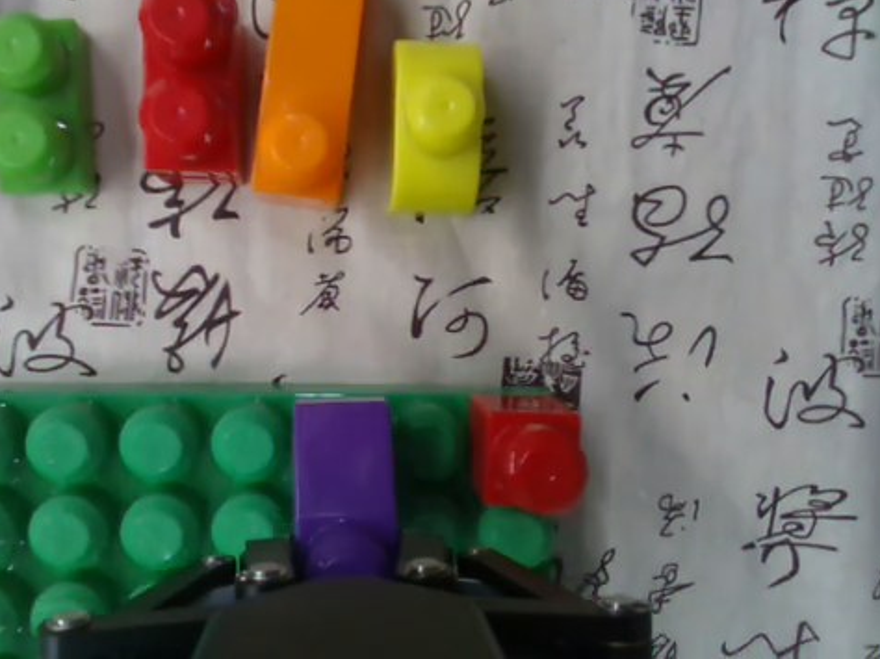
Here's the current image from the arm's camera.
Q1. How much jaw opening does the yellow-green brick near (x=439, y=65) require (millimeters)?
A1. The breadth of the yellow-green brick near (x=439, y=65) is about 30 mm.

Q2. Quick question, how long is the yellow-green brick near (x=439, y=65) (millimeters)?
A2. The actual length of the yellow-green brick near (x=439, y=65) is close to 59 mm.

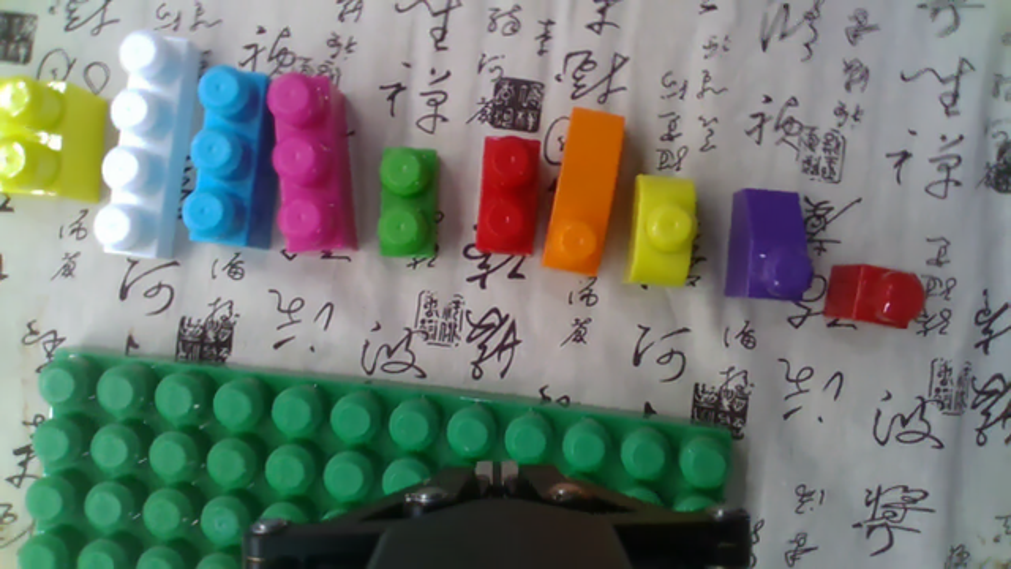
Q3. How much jaw opening does the orange brick near (x=591, y=158) require (millimeters)?
A3. The breadth of the orange brick near (x=591, y=158) is about 30 mm.

